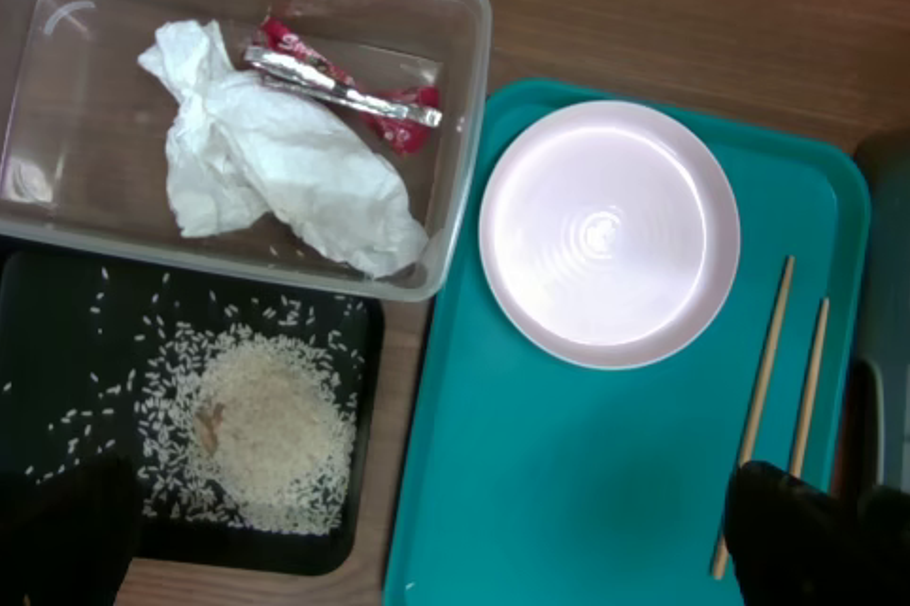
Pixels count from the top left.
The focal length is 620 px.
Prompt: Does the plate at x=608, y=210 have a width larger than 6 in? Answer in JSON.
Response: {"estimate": true}

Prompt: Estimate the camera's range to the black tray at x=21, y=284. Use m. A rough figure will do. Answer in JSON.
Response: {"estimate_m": 0.41}

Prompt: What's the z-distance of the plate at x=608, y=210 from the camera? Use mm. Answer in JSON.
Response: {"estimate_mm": 444}

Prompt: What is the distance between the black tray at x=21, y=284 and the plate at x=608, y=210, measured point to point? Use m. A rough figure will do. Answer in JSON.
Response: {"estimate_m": 0.41}

